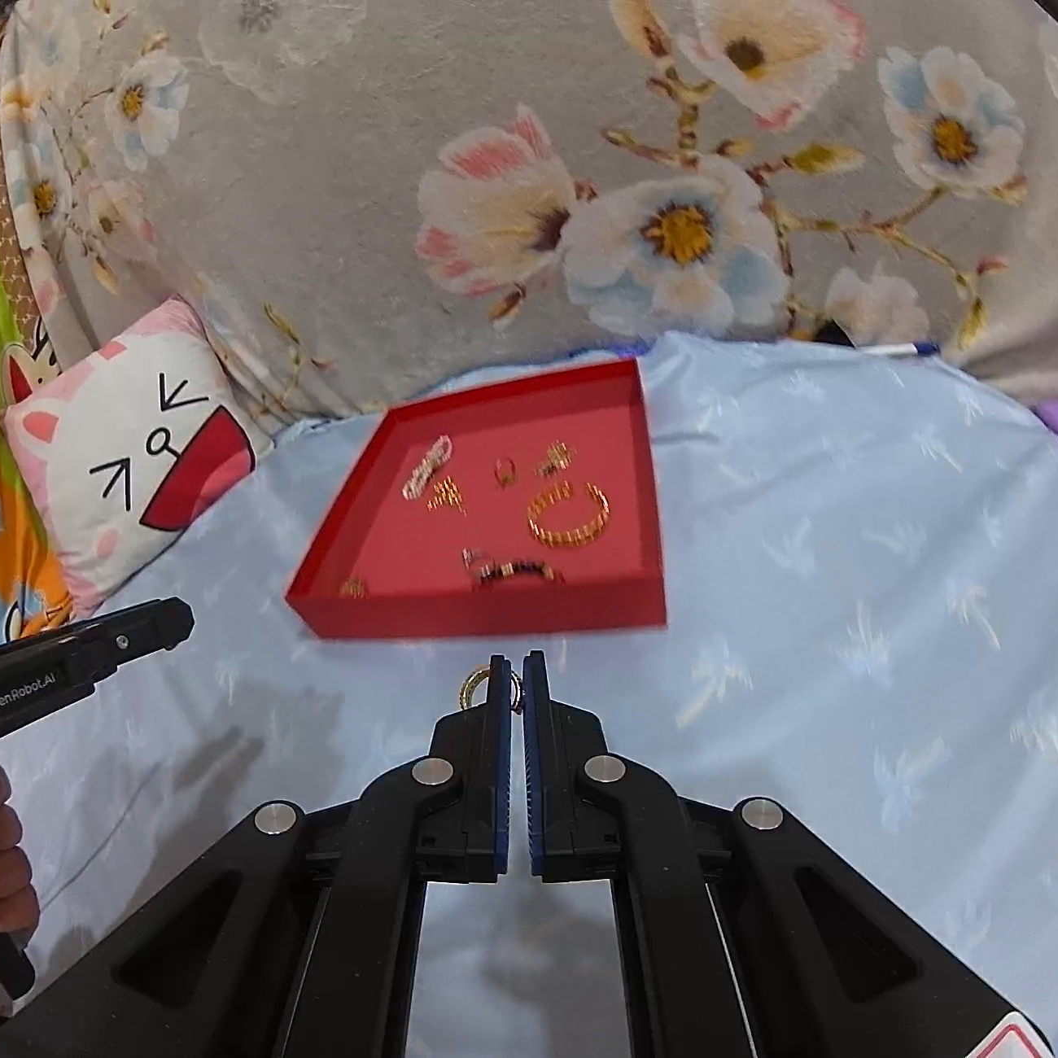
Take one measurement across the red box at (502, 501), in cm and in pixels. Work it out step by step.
Actual size ≈ 24.9 cm
Edges: (327, 513), (655, 492)
Size in the image = √((655 − 327)² + (513 − 492)²) = 329 px
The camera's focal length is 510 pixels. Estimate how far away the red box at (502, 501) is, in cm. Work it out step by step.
Distance = focal length × actual size / size in the image = 510 × 24.9 / 329 = 38.6 cm
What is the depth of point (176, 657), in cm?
36.6
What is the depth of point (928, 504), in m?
0.272
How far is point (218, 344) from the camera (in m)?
0.615
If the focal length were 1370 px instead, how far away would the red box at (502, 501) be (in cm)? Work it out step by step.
Distance = focal length × actual size / size in the image = 1370 × 24.9 / 329 = 103.7 cm
